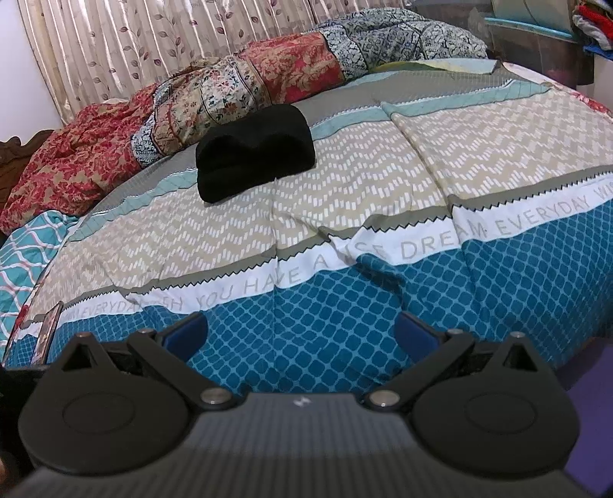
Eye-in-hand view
The spot at (58, 231) and the spot at (417, 135): which is further from the camera? -> the spot at (58, 231)
Seen from the camera, which is farther off, the spot at (508, 110) or the spot at (361, 271)? -> the spot at (508, 110)
How far is the spot at (344, 159) from where the picture was taken? -> 0.384 m
Which of the spot at (323, 66) or the spot at (293, 331) is the shorter distance from the camera? -> the spot at (293, 331)
Measure the straight-line distance from the spot at (58, 231) to the spot at (323, 66). -> 0.914 m
What's the spatial distance between the spot at (361, 271) and the spot at (417, 135)? -> 0.233 m
